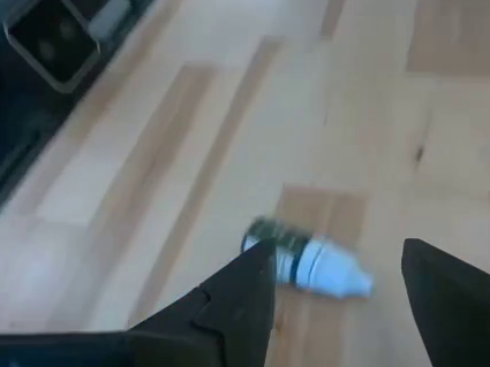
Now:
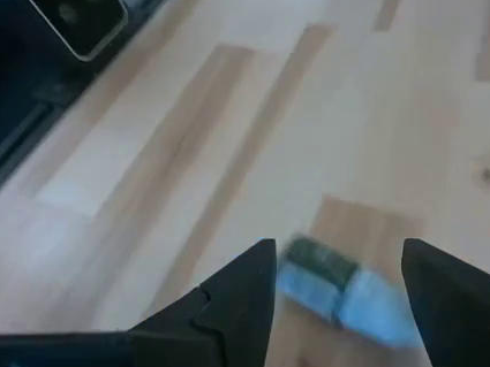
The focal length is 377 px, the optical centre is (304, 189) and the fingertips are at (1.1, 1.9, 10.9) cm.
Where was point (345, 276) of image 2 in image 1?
[301, 246]
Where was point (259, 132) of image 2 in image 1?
[225, 137]
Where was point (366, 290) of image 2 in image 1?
[320, 255]
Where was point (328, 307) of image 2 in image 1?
[287, 274]
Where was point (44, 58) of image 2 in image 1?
[29, 92]
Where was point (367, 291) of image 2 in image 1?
[321, 255]
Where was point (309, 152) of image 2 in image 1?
[269, 149]
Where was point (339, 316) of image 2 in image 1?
[298, 279]
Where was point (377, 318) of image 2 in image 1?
[330, 276]
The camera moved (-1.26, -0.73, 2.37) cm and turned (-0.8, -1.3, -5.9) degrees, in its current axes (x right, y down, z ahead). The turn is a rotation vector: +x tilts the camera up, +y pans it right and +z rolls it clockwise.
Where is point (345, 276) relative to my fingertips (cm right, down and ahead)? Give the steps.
Match in image 1: (301, 246)
Lens distortion: small
Without the rotation = (301, 246) rotated by (0.8, 1.3, 5.9) degrees = (304, 240)
Shift in x = 304 - 345 = -41 px
Pixels from centre = 304 - 304 = 0 px
Depth = (focal length · move right - pixels from centre · move ahead) / shift = (377 · (-1.26) - 0 · 2.37) / (-41) = (-475.02 - 0) / (-41) = -475.02 / (-41) = 11.6 cm
Right of the camera = (x - centre x) · depth / focal length = (345 - 304) · 11.6 / 377 = 1.3 cm
Down from the camera = (y - centre y) · depth / focal length = (276 - 189) · 11.6 / 377 = 2.7 cm
From the fingertips = (right, down, depth) - fingertips = (1.3, 2.7, 11.6) - (1.1, 1.9, 10.9) = (0.2, 0.8, 0.7) cm
Between the fingers? maybe
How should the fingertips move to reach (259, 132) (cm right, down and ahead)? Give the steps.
Match in image 1: (225, 137)
Lens distortion: small
Without the rotation = (225, 137) rotated by (0.8, 1.3, 5.9) degrees = (240, 124)
Shift in x = 240 - 259 = -19 px
Pixels from centre = 240 - 304 = -64 px
Depth = (focal length · move right - pixels from centre · move ahead) / shift = (377 · (-1.26) - (-64) · 2.37) / (-19) = (-475.02 - (-151.68)) / (-19) = -323.34 / (-19) = 17.0 cm
Right of the camera = (x - centre x) · depth / focal length = (259 - 304) · 17.0 / 377 = -2.0 cm
Down from the camera = (y - centre y) · depth / focal length = (132 - 189) · 17.0 / 377 = -2.6 cm
From the fingertips = (right, down, depth) - fingertips = (-2.0, -2.6, 17.0) - (1.1, 1.9, 10.9) = (-3.1, -4.5, 6.1) cm
Between the fingers? no
